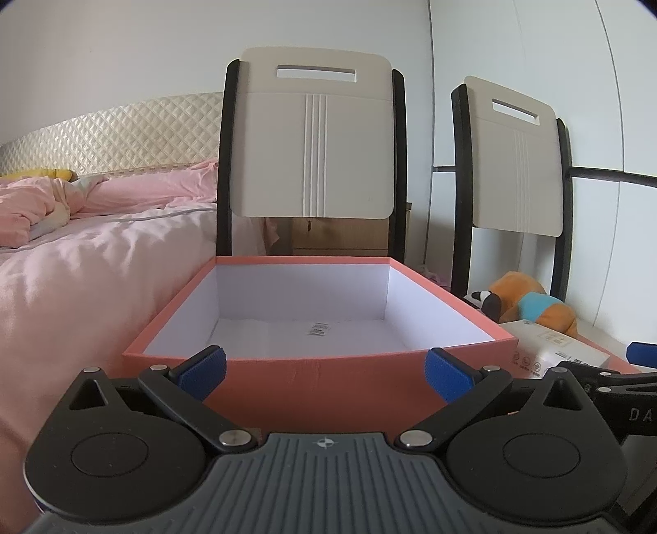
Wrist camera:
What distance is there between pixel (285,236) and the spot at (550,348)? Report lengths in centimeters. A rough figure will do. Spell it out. one hundred one centimetres
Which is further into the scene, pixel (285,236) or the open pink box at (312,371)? pixel (285,236)
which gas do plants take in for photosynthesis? carbon dioxide
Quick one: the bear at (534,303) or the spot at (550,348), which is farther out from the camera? the bear
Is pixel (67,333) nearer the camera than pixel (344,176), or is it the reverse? pixel (67,333)
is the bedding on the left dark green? No, the bedding on the left is pink.
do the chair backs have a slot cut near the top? Yes, each chair back has a slot near its top edge.
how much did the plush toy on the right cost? Can't tell what the plush toy cost from a photo.
